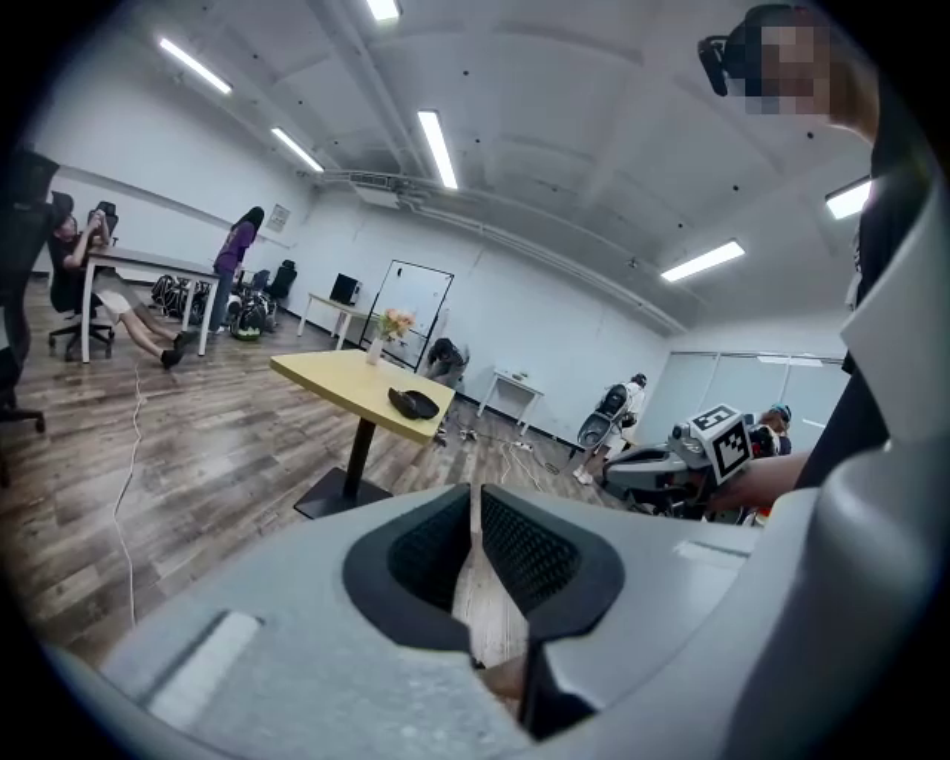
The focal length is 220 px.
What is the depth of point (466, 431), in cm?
256.2
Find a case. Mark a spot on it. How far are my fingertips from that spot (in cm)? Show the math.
Where the fingertips would meet: at (489, 480), depth ≈ 11.0 cm
Case: at (410, 404), depth ≈ 69.2 cm
Ahead = object depth − fingertip depth = 69.2 − 11.0 = 58.2 cm
Right of the fingertips ≈ -21.1 cm
Down from the fingertips ≈ 3.4 cm
Distance = √(ahead² + right² + down²) = √(58.2² + (-21.1)² + 3.4²) = 62.0 cm
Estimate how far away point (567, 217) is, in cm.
325.6
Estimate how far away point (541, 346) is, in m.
3.85
